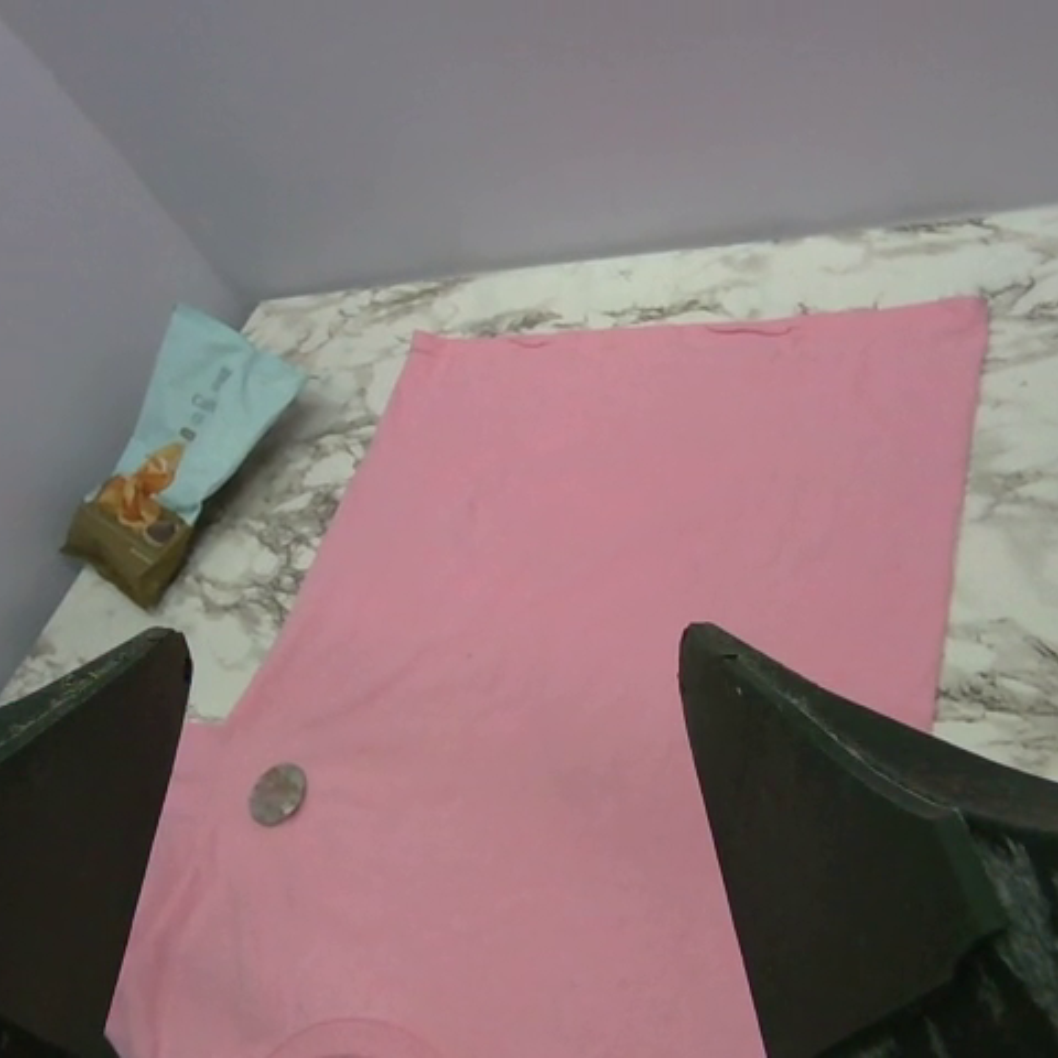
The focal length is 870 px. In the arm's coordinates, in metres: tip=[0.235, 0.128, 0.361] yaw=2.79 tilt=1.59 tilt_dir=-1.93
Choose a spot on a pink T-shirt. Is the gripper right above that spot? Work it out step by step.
Pink T-shirt: pixel (490, 882)
Going straight down, the gripper lands at: (787, 1038)
Gap right in the picture ~ -0.143 m
Gap up in the picture ~ 0.093 m
Picture right, in the arm's axes = (cos(yaw), sin(yaw)) = (cos(2.79), sin(2.79)) = (-0.939, 0.344)
Picture up, in the arm's axes = (-sin(yaw), cos(yaw)) = (-0.344, -0.939)
Move = gap right * picture right + gap up * picture up = -0.143 * (-0.939, 0.344) + 0.093 * (-0.344, -0.939) = (0.102, -0.137) m
New position = tip + move = (0.235, 0.128) + (0.102, -0.137) = (0.337, -0.009) m
Distance to move = sqrt(0.102**2 + (-0.137)**2) = 0.171 m
Lined up (within 0.02 m)? 0.171 >= 0.02, so no
